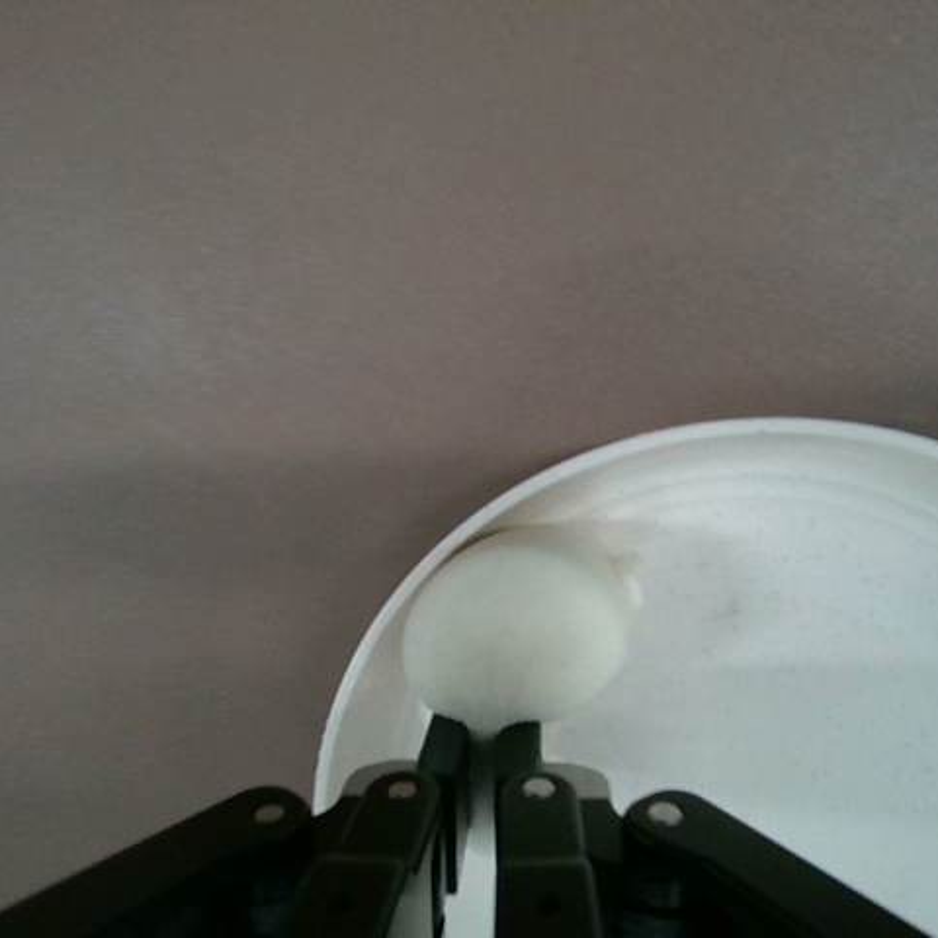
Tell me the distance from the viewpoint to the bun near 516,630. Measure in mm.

144 millimetres

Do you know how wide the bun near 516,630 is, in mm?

39 millimetres

